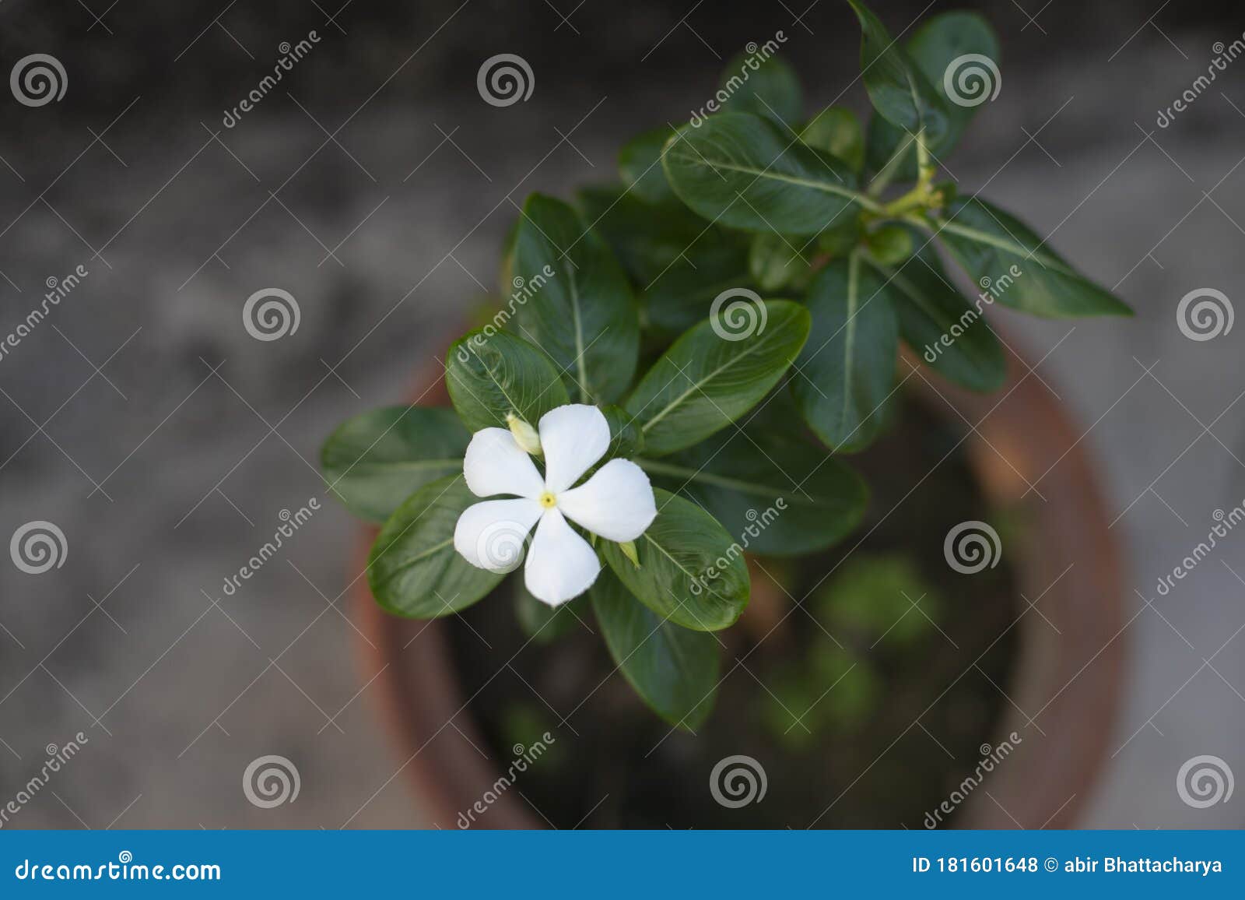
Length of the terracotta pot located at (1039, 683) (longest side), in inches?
8.7 in
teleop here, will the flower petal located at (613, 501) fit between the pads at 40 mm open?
Yes
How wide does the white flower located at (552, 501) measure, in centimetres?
4.1 cm
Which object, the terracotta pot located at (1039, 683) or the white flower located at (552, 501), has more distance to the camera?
The terracotta pot
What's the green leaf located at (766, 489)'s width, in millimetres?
31 mm
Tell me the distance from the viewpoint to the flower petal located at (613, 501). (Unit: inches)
12.0 in
